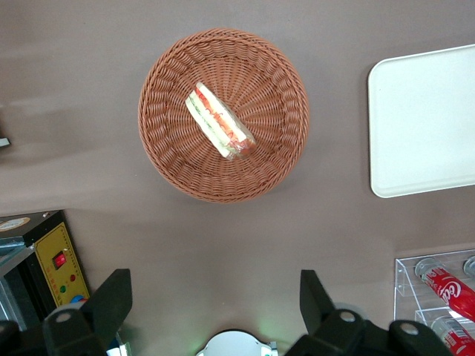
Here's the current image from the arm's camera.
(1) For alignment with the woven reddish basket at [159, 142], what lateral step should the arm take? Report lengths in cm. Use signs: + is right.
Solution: -13.2
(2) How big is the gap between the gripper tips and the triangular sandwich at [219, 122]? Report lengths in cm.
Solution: 32.1
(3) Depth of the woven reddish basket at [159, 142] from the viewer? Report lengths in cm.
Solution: 52.4
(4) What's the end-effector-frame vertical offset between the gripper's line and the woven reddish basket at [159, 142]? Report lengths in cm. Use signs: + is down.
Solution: -6.4
